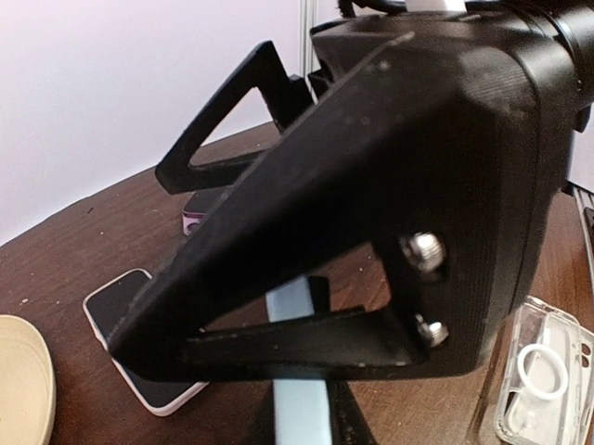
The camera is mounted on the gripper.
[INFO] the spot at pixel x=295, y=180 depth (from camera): 4.0 centimeters
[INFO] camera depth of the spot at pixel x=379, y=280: 30.0 centimeters
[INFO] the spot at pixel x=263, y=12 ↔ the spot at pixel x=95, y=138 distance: 47.1 centimeters
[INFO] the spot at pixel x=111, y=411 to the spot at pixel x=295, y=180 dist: 24.4 centimeters
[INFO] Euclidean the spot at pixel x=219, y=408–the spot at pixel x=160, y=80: 54.8 centimeters
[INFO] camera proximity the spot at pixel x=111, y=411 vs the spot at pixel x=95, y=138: The spot at pixel x=111, y=411
